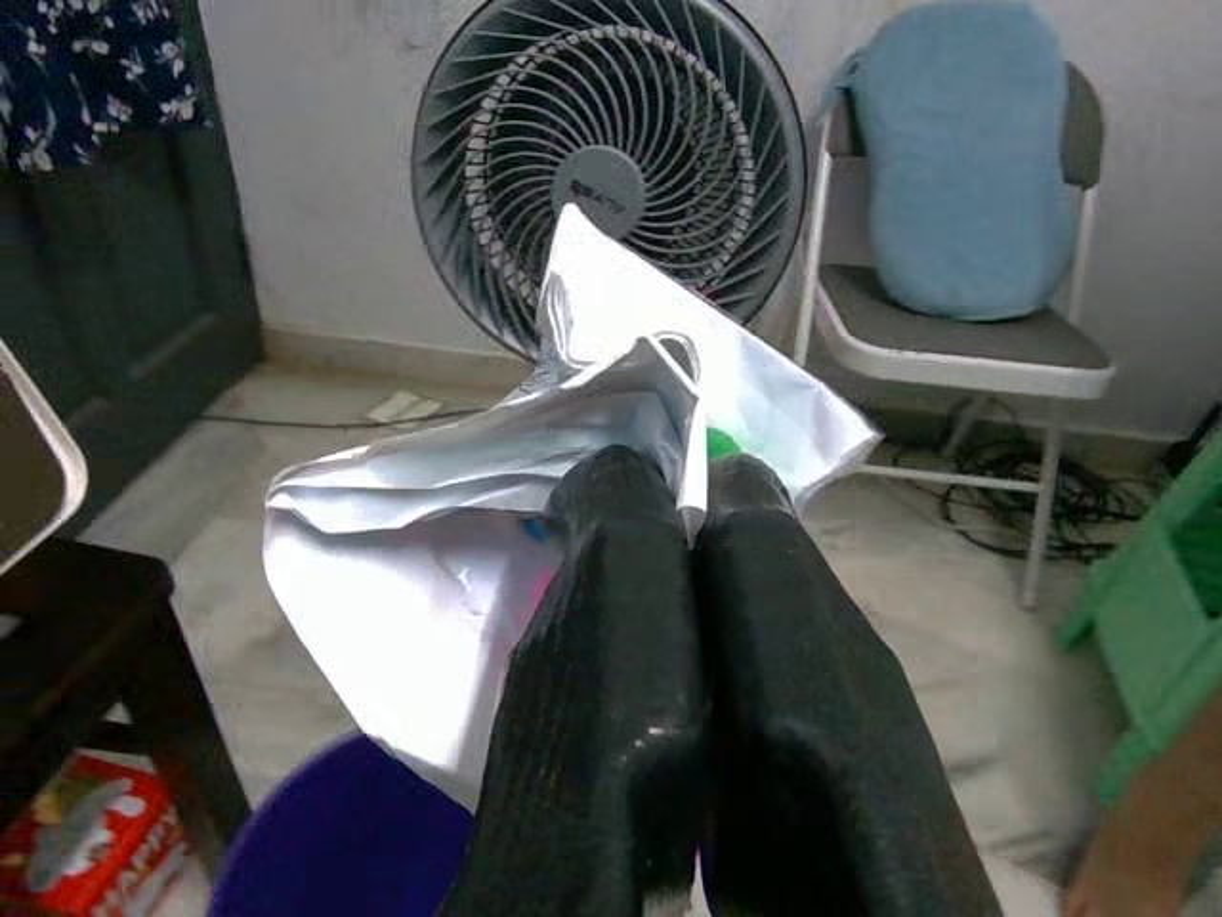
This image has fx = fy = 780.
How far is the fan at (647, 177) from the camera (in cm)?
48.9
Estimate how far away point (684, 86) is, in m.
0.46
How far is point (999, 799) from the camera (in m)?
0.88
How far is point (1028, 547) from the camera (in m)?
1.23
